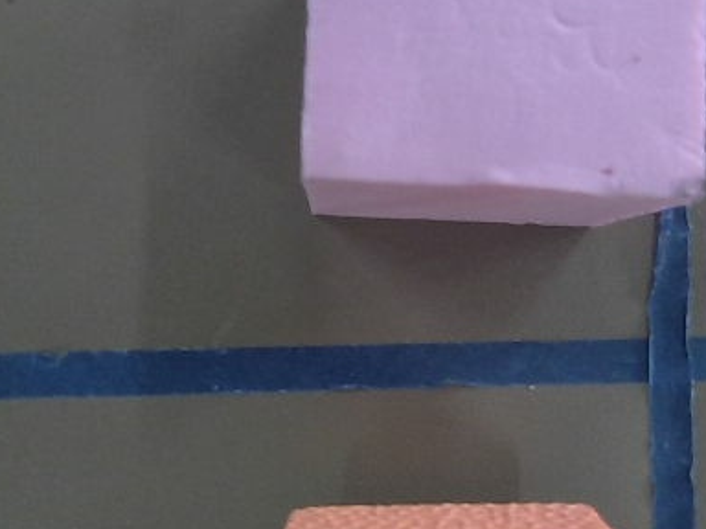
What's the straight distance from the spot at pixel x=392, y=296 over to the spot at pixel x=114, y=157, in inches? A rough figure will do.
Roughly 3 in.
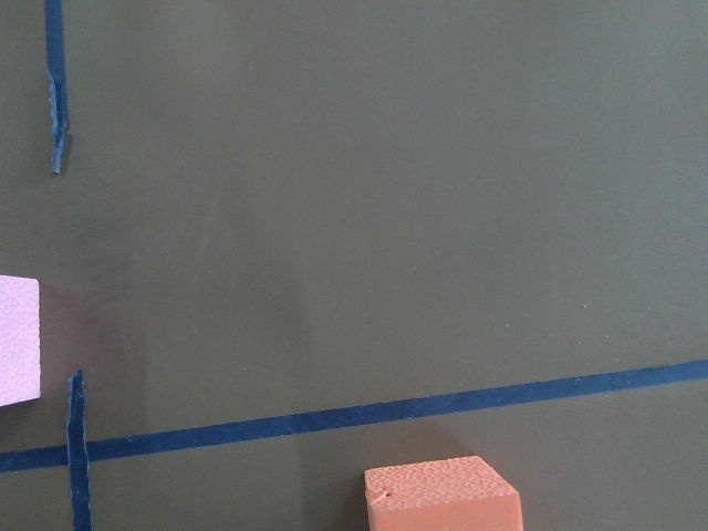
What's the straight distance from the spot at pixel x=24, y=129 over to the spot at pixel x=43, y=486, in inches? A rough figure will do.
Roughly 7 in.
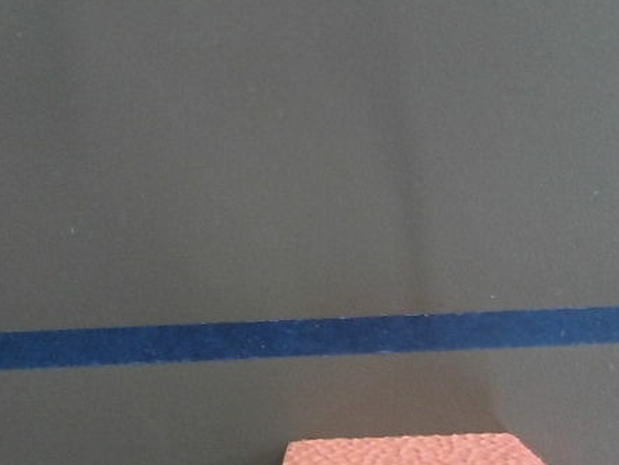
What's the straight distance from the spot at pixel x=284, y=372 over to the spot at pixel x=110, y=358, in inches? A rough figure will do.
Roughly 2 in.
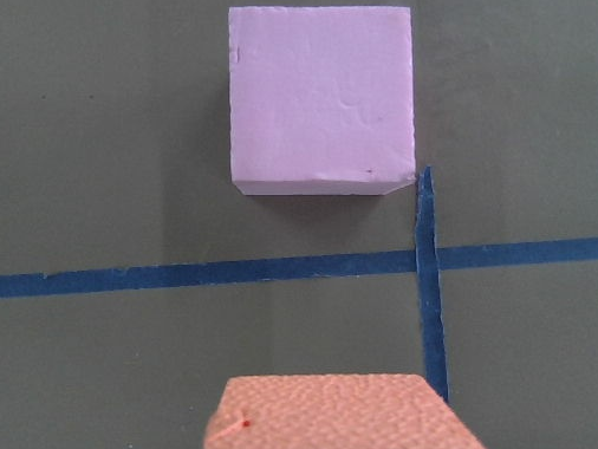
What's the straight distance from the spot at pixel x=564, y=208 over to the spot at pixel x=182, y=350, in inches? A rough figure will do.
Roughly 7 in.
